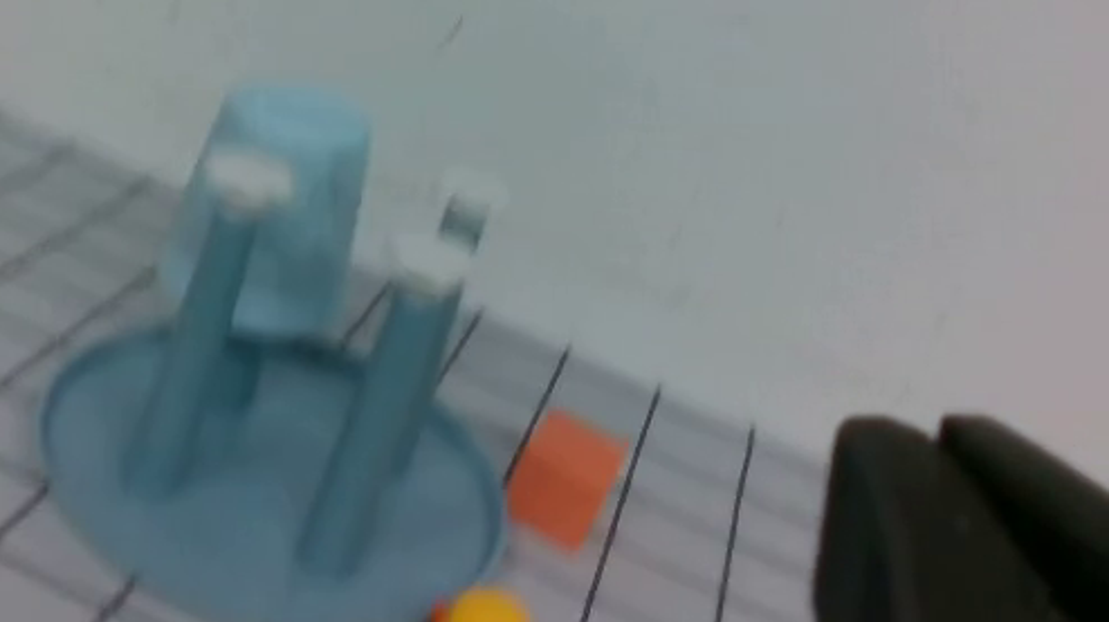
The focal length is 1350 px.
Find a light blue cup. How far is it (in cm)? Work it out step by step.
Location: (313, 129)
Opposite edges: (234, 323), (323, 90)
Size in the image = sqrt((323 - 234)**2 + (323 - 90)**2) = 249 px
Physical size ~ 8.5 cm
Depth = focal length * physical size / size in the image = 1350 * 8.5 / 249 = 46.1 cm
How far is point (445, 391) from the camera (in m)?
0.55
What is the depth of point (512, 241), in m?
0.60
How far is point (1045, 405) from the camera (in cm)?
55.6
